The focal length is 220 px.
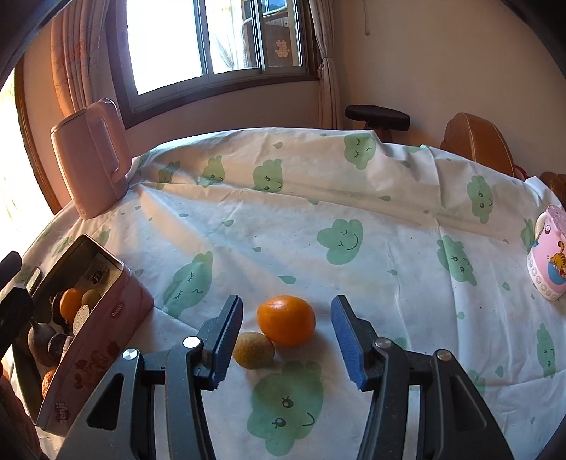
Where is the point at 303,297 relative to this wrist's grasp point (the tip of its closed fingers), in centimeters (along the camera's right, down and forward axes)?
(1.3, 0.4, 3.4)

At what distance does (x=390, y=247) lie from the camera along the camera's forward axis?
0.632ft

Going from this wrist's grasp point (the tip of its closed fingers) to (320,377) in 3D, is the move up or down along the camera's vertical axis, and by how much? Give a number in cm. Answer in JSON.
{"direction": "down", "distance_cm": 4.9}

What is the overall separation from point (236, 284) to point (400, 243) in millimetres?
160

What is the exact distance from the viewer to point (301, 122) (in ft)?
5.904

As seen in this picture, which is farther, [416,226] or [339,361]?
[416,226]

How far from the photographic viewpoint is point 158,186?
12.26 inches

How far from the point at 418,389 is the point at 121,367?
0.533 ft

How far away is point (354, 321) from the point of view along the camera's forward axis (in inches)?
3.56

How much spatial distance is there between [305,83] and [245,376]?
7.143ft

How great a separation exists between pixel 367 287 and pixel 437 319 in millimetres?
66

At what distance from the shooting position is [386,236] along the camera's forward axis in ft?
0.669

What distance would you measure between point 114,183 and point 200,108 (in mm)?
1026

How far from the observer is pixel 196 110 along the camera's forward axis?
103.4 cm

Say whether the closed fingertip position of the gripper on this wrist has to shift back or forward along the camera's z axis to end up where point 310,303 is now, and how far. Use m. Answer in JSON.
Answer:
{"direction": "forward", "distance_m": 0.030}

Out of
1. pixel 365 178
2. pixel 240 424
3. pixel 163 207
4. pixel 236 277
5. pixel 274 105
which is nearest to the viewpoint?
pixel 240 424

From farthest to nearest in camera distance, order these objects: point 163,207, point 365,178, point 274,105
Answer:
point 274,105
point 163,207
point 365,178

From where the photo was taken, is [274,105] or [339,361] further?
[274,105]

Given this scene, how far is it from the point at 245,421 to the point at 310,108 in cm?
223.8

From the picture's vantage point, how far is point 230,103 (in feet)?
3.903

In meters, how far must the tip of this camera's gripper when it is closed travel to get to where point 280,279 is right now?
0.049

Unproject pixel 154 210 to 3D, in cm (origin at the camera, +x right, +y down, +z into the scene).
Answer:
(-18.9, -4.8, 27.1)

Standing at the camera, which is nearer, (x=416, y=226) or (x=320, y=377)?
(x=320, y=377)

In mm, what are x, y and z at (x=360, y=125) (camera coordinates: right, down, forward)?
(731, -1155, 1797)

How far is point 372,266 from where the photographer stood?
179 millimetres

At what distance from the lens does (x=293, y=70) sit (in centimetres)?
151.0

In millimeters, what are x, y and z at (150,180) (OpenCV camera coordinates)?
(-251, -118, 335)
